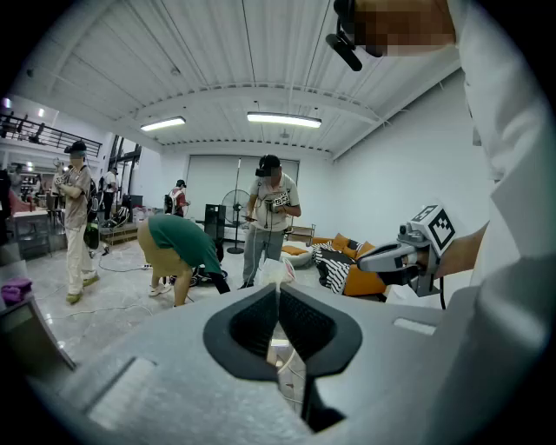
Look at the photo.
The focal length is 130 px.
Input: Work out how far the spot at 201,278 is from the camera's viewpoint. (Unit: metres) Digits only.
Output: 1.51
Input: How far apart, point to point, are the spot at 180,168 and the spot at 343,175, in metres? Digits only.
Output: 5.01
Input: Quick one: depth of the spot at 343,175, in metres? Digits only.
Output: 3.15
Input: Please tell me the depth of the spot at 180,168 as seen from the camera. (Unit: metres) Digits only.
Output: 3.59
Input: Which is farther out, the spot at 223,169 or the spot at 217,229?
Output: spot at 223,169
